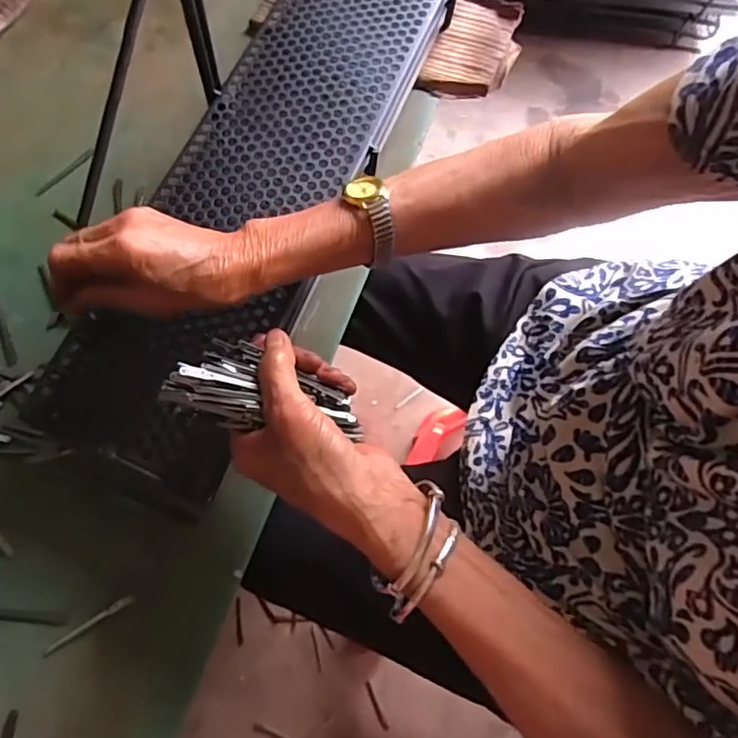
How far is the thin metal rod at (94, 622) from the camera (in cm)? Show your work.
Opposite edges: (42, 655), (134, 596)
Actual size: about 7.5 cm
Apparent size = sqrt((134 - 42)^2 + (655 - 596)^2) = 109 px
Focal length: about 580 px
Distance from the camera = focal length * actual size / apparent size = 580 * 7.5 / 109 = 39.9 cm
